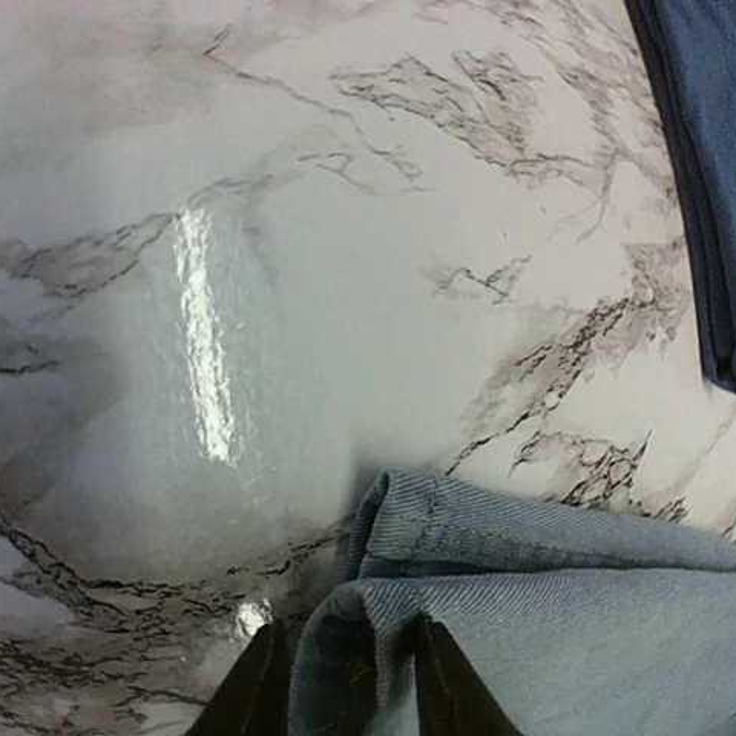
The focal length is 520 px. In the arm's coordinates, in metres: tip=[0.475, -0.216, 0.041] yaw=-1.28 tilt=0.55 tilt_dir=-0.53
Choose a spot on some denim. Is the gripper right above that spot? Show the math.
Denim: at (604, 624)
Going straight down, the gripper lands at: (324, 615)
Gap right in the picture ≈ 0.102 m
Gap up in the picture ≈ -0.037 m
Picture right, in the arm's axes = (cos(yaw), sin(yaw)) = (cos(-1.28), sin(-1.28)) = (0.287, -0.958)
Picture up, in the arm's axes = (-sin(yaw), cos(yaw)) = (0.958, 0.287)
Move = gap right · picture right + gap up · picture up = 0.102 · (0.287, -0.958) + (-0.037) · (0.958, 0.287) = (-0.006, -0.108) m
Target = tip + move = (0.475, -0.216) + (-0.006, -0.108) = (0.469, -0.324) m
Distance to move = √((-0.006)² + (-0.108)²) = 0.108 m
Lined up (within 0.02 m)? 0.108 ≥ 0.02, so no
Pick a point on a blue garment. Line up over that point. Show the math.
Blue garment: at (730, 62)
Going straight down, the gripper lands at: (324, 615)
Gap right in the picture ≈ 0.208 m
Gap up in the picture ≈ 0.197 m
Picture right, in the arm's axes = (cos(yaw), sin(yaw)) = (cos(-1.28), sin(-1.28)) = (0.287, -0.958)
Picture up, in the arm's axes = (-sin(yaw), cos(yaw)) = (0.958, 0.287)
Move = gap right · picture right + gap up · picture up = 0.208 · (0.287, -0.958) + 0.197 · (0.958, 0.287) = (0.248, -0.143) m
Target = tip + move = (0.475, -0.216) + (0.248, -0.143) = (0.723, -0.359) m
Distance to move = √(0.248² + (-0.143)²) = 0.286 m
Already lined up (within 0.02 m)? 0.286 ≥ 0.02, so no
